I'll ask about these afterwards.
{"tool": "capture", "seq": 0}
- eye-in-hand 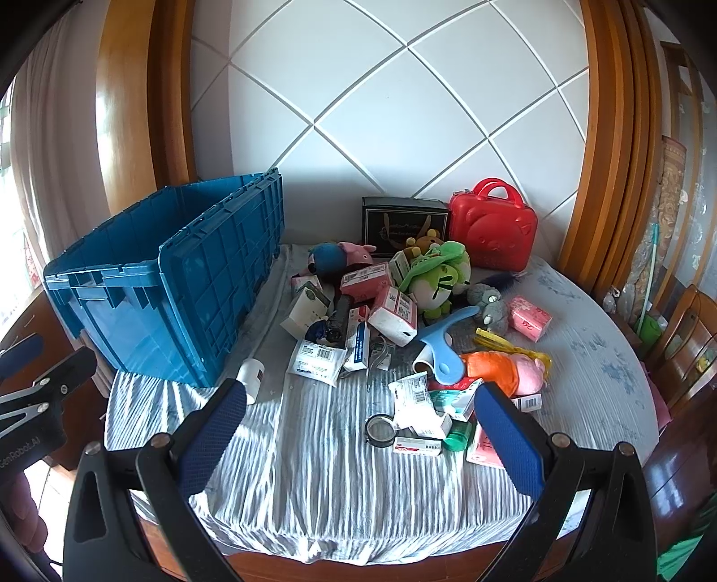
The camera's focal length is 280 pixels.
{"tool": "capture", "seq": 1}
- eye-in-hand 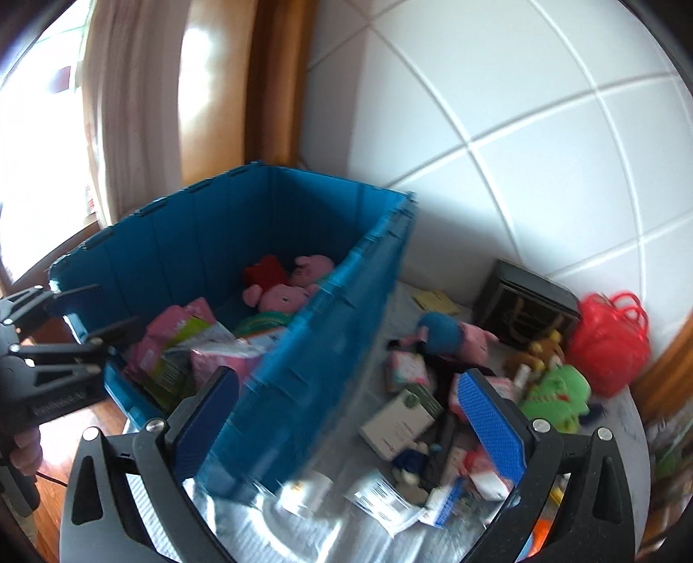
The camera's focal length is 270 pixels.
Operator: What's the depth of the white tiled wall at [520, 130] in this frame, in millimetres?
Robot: 438mm.
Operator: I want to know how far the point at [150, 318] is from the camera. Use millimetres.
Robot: 413mm.
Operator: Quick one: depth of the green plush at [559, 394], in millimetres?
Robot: 352mm.
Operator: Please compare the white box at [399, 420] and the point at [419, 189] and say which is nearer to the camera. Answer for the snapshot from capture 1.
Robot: The white box at [399, 420].
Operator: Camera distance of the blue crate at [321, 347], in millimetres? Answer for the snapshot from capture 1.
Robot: 212mm.
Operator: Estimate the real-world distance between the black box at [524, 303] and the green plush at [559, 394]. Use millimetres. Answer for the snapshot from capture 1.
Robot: 256mm.
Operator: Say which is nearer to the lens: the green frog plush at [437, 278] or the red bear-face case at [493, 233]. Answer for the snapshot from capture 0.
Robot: The green frog plush.
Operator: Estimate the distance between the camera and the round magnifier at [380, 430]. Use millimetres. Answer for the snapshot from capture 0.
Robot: 417mm.
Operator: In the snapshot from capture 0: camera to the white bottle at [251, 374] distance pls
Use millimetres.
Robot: 454mm.
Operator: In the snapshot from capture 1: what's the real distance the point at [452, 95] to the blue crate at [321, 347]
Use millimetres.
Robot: 629mm.
